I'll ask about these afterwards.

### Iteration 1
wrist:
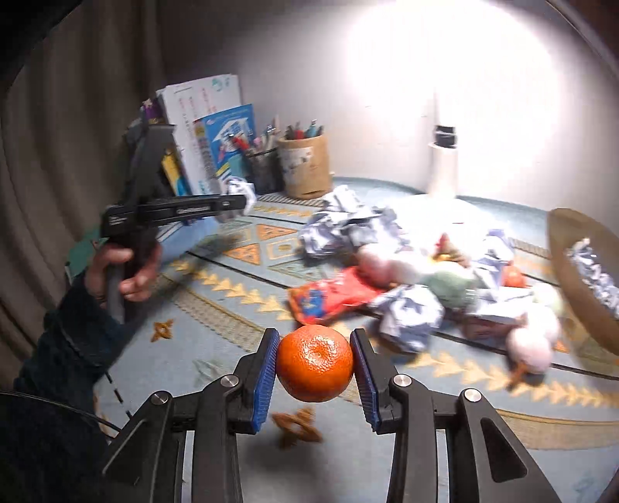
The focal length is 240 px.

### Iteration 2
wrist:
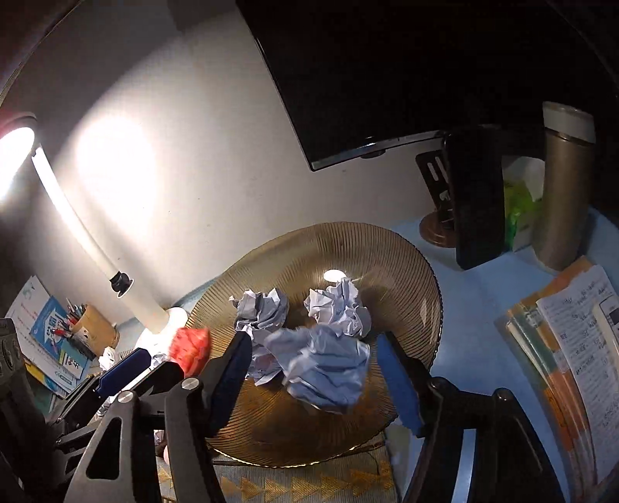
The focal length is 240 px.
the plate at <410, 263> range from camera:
20.8 cm
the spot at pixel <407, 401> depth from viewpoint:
7.3 cm
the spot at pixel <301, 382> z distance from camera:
15.7 cm
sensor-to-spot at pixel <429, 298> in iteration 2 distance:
17.3 cm
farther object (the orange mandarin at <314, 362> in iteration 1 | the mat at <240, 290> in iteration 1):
the mat
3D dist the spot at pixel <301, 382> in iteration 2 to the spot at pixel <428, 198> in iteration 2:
33.4 cm
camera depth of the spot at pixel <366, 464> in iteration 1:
12.5 cm
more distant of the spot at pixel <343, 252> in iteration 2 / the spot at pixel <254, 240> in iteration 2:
the spot at pixel <254, 240> in iteration 2
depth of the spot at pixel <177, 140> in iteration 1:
34.6 cm
